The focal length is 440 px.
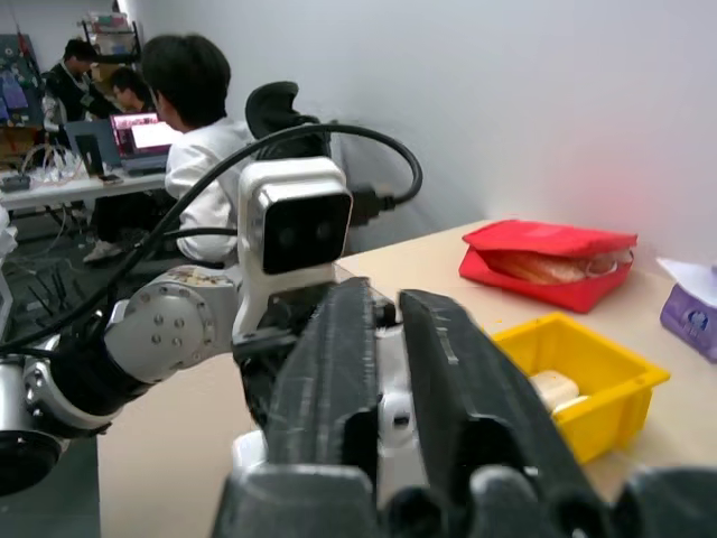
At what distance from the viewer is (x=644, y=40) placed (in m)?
0.631

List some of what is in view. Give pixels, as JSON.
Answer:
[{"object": "desk", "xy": [45, 196]}]

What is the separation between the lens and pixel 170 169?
1054mm

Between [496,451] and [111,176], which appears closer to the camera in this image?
[496,451]

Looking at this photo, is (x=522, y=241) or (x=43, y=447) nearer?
(x=43, y=447)

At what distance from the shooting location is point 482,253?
697 mm

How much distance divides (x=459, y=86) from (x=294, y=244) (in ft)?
2.857

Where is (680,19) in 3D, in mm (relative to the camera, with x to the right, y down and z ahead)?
(437, -330, 590)

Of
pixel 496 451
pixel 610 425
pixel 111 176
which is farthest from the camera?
pixel 111 176

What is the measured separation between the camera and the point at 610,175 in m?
0.720

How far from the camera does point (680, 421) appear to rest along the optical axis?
15.97 inches

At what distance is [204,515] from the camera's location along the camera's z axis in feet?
1.112

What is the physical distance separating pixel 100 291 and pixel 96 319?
21 mm

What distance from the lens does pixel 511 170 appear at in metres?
0.883

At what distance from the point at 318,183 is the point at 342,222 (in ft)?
0.071

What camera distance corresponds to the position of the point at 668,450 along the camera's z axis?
0.377m

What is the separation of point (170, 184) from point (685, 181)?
1.004m

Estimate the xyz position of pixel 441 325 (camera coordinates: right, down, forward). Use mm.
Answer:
(15, 11, 78)
